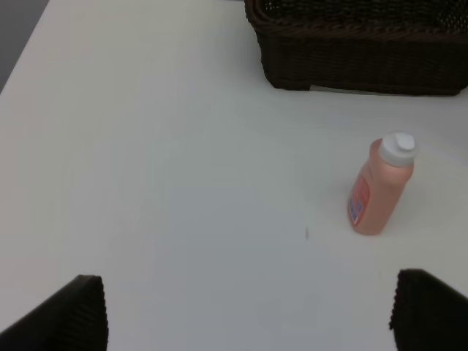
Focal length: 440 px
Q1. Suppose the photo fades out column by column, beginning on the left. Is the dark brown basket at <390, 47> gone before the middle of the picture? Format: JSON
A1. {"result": "no"}

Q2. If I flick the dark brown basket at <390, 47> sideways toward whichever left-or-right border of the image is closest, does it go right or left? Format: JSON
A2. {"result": "right"}

